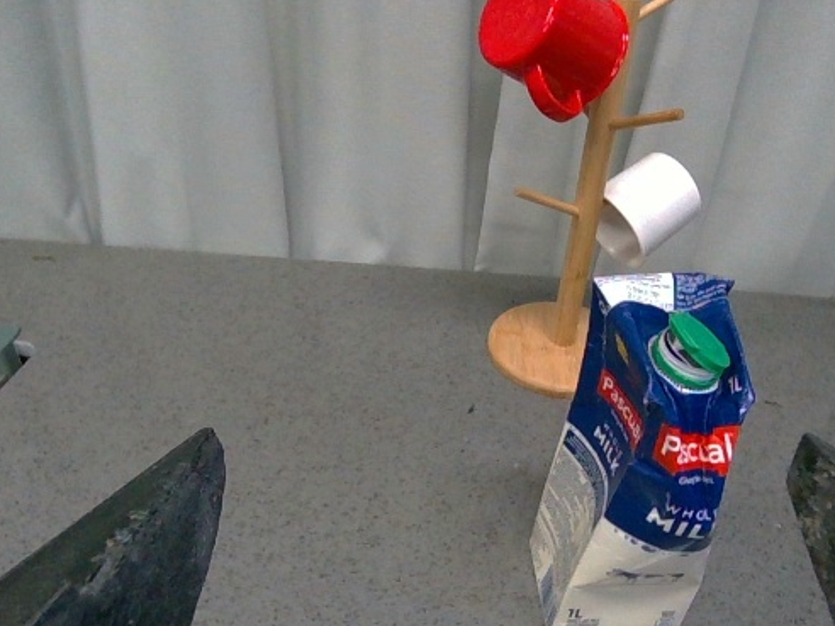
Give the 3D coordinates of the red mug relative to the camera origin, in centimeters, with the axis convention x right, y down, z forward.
(6.5, -17.3, 39.1)

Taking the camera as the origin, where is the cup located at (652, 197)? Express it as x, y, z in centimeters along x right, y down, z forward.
(16.2, -10.1, 51.2)

